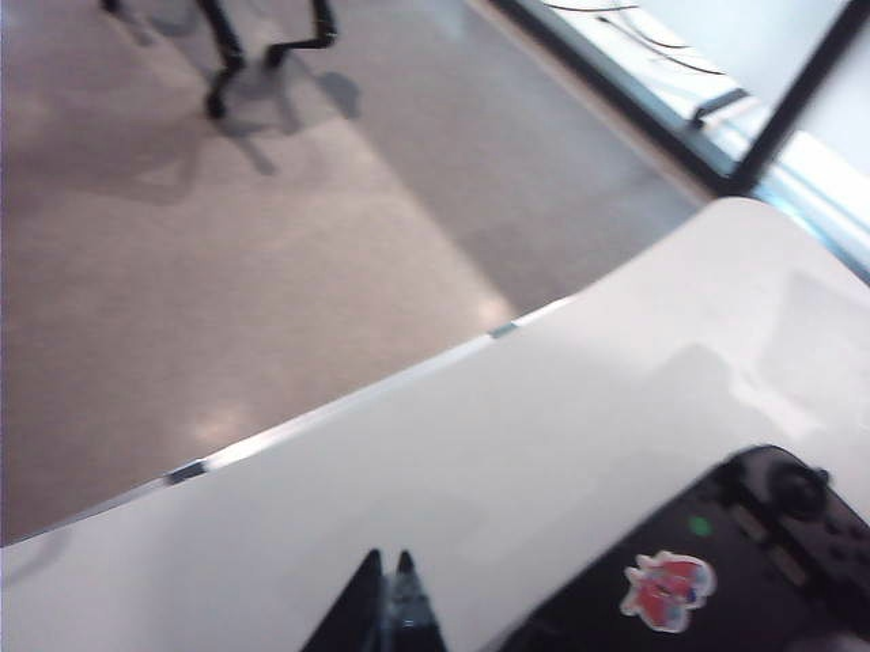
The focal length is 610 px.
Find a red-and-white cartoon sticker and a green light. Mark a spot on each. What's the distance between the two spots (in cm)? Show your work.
Red-and-white cartoon sticker: at (672, 584), depth: about 29.7 cm
Green light: at (699, 526), depth: about 31.6 cm
Gap across the image: about 3.0 cm
Depth gap = 31.6 - 29.7 = 1.9 cm
Total distance = sqrt(gap across the image^2 + depth gap^2) = sqrt(3.0^2 + 1.9^2) = 3.6 cm
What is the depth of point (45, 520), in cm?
92.6
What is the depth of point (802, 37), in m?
1.29
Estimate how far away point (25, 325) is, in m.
1.09
